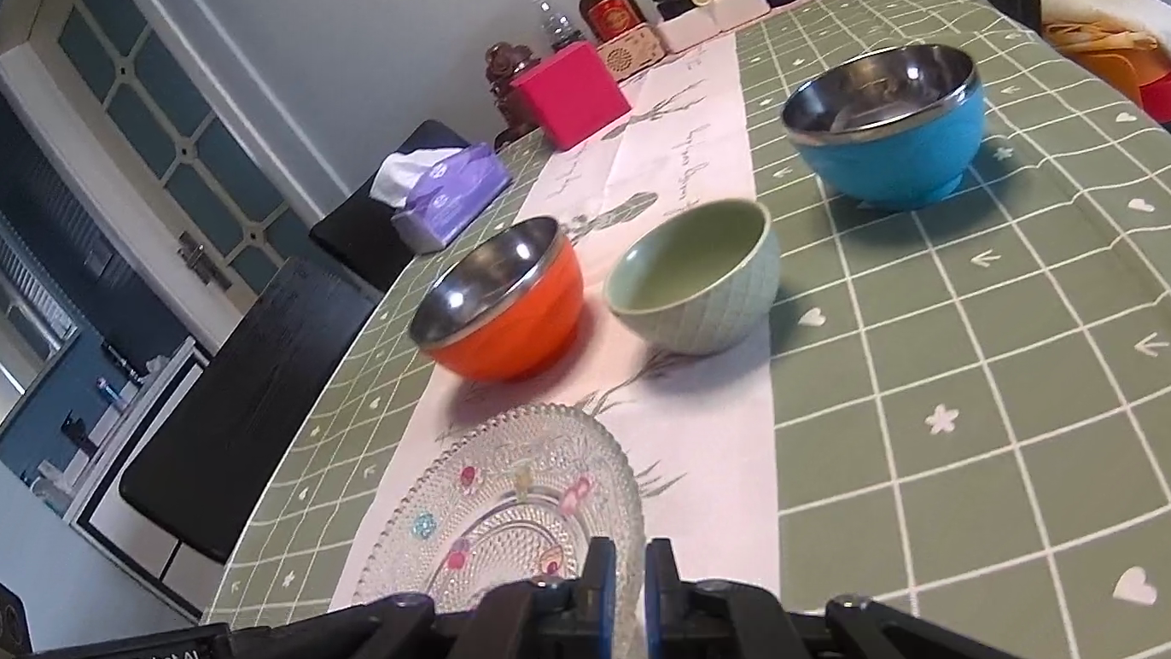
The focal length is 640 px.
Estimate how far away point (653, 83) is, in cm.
88.2
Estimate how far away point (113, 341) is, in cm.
185.8
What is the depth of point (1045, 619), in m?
0.161
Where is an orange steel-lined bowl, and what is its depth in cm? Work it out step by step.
Position in the image: (500, 314)
Edge pixels: (441, 363), (576, 255)
Size in the image = √((576 − 441)² + (363 − 255)²) = 173 px
Actual size ≈ 11.0 cm
Depth = focal length × actual size ÷ size in the image = 640 × 11.0 ÷ 173 = 40.7 cm
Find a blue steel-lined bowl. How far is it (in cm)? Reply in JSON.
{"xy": [888, 125], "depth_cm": 28.4}
